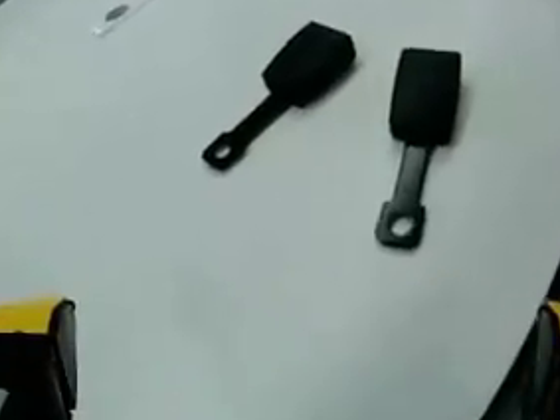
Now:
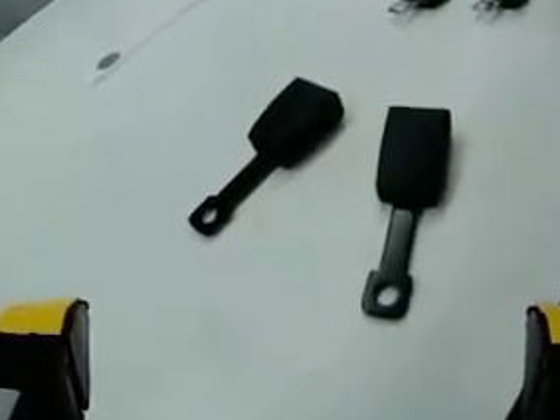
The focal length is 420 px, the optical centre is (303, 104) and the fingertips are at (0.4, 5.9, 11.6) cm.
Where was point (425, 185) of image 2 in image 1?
[437, 122]
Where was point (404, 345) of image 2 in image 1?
[416, 277]
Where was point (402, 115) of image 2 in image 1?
[415, 57]
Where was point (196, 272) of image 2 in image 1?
[208, 208]
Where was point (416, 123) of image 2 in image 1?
[429, 64]
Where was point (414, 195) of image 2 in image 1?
[426, 131]
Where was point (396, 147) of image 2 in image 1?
[409, 86]
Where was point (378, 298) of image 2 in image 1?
[392, 228]
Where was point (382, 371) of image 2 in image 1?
[394, 307]
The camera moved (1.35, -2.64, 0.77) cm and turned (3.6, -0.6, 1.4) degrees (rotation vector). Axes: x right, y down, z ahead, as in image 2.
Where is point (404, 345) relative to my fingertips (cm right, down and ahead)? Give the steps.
In image 1: (416, 277)
Lens distortion: too large to triangulate
Estimated depth ~ 21.3 cm
Right of the camera ~ 5.9 cm
Down from the camera ~ 14.1 cm
Offset = (right, down, depth) - fingertips = (5.9, 14.1, 21.3) - (0.4, 5.9, 11.6) = (5.5, 8.2, 9.7) cm
Would closing now pinch that exact spot? no
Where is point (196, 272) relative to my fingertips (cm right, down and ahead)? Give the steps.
In image 1: (208, 208)
Lens distortion: too large to triangulate
Estimated depth ~ 28.5 cm
Right of the camera ~ -7.9 cm
Down from the camera ~ 12.3 cm
Offset = (right, down, depth) - fingertips = (-7.9, 12.3, 28.5) - (0.4, 5.9, 11.6) = (-8.3, 6.4, 16.9) cm
Would closing now pinch that exact spot? no
